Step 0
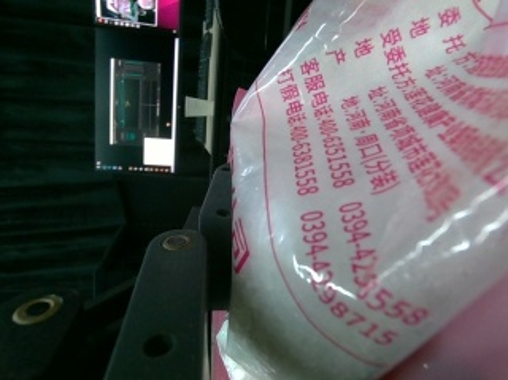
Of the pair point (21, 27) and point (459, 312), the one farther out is point (21, 27).
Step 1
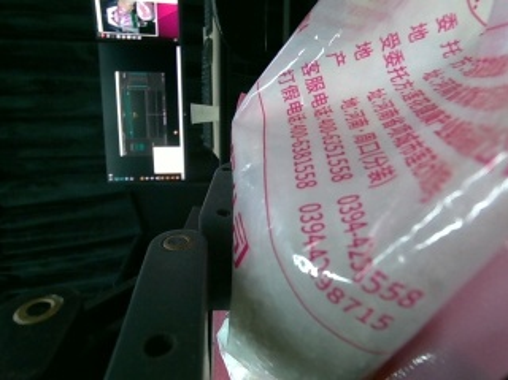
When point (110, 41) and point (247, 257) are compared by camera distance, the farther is point (110, 41).
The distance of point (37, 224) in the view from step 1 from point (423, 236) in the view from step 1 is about 2.75 m.
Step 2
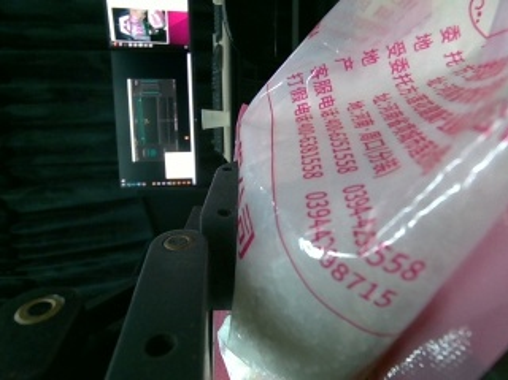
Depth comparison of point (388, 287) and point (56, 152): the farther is point (56, 152).
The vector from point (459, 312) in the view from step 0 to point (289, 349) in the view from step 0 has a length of 0.03 m.
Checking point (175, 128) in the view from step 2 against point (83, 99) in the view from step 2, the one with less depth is point (175, 128) in the view from step 2.
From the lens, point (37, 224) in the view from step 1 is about 2.37 m away.
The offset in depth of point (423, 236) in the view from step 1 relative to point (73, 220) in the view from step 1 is -2.32 m.
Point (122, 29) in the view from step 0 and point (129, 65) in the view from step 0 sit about 0.18 m from each other.
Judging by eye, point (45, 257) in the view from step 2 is 2.44 m from the camera.
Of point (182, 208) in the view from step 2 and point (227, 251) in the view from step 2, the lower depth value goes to point (227, 251) in the view from step 2.
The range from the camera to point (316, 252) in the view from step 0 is 0.07 m.
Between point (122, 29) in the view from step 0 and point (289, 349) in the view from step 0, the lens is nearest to point (289, 349) in the view from step 0.
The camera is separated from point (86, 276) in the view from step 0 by 2.43 m.
